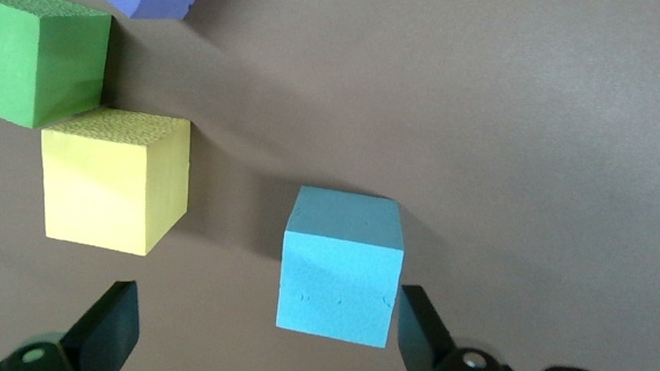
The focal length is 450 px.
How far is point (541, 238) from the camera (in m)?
0.26
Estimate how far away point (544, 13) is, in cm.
22.8
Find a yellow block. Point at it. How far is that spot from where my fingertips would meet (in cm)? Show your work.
Where the fingertips would meet: pixel (268, 307), depth ≈ 16.4 cm
Yellow block: pixel (117, 181), depth ≈ 23.1 cm
Ahead = object depth - fingertip depth = 23.1 - 16.4 = 6.7 cm
Right of the fingertips ≈ -8.3 cm
Down from the fingertips ≈ -4.1 cm
Total distance = √(ahead² + right² + down²) = √(6.7² + (-8.3)² + (-4.1)²) = 11.4 cm
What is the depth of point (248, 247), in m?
0.30
